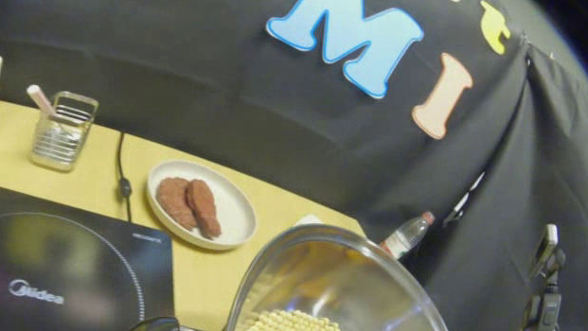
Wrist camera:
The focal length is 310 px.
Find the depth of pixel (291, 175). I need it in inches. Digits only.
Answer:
34.4
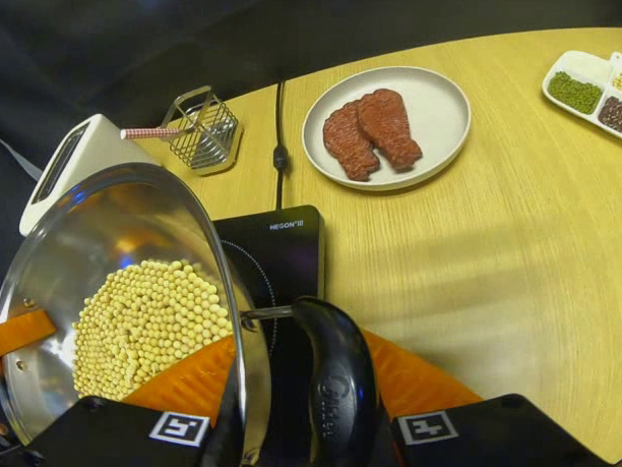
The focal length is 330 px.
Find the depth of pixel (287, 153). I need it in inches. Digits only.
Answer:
15.8
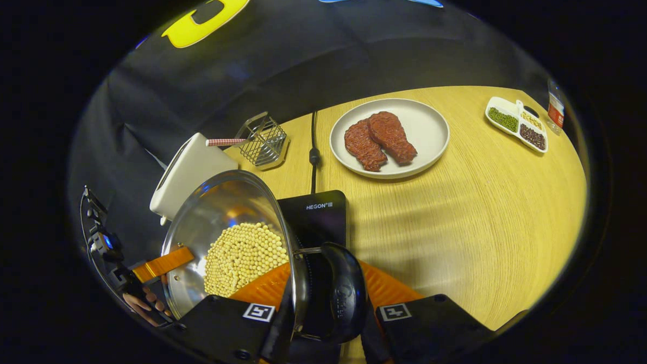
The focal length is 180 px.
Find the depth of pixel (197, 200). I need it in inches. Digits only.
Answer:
8.3
